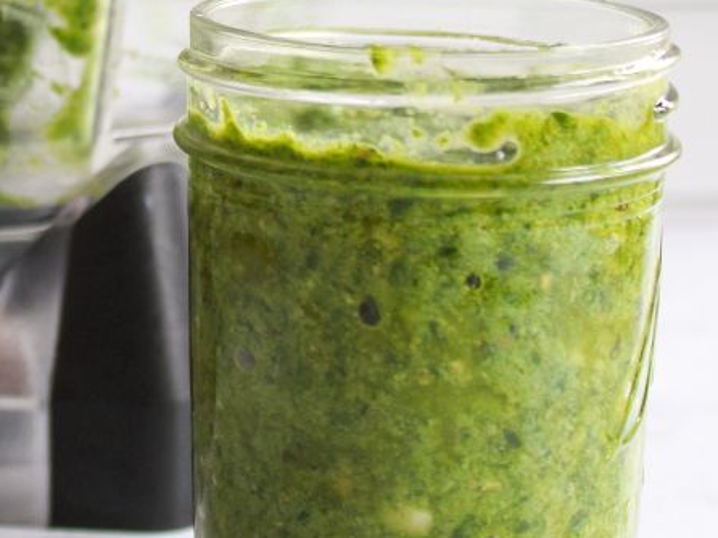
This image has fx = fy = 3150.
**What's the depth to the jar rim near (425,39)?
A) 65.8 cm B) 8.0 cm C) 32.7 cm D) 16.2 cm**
A) 65.8 cm

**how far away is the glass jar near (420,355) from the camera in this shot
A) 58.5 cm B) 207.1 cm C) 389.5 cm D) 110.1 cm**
A) 58.5 cm

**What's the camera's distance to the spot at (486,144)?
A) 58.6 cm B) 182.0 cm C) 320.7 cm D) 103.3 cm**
A) 58.6 cm

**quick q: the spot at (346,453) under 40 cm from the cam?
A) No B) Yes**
A) No

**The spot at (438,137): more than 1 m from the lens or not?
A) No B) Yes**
A) No

